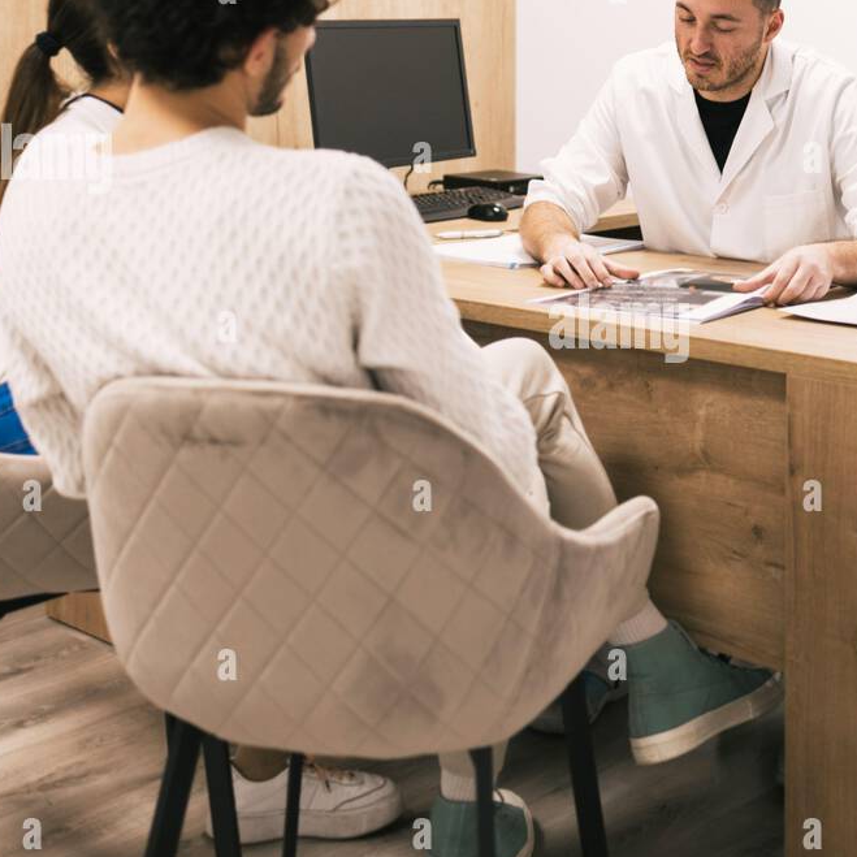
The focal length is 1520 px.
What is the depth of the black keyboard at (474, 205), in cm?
345.5
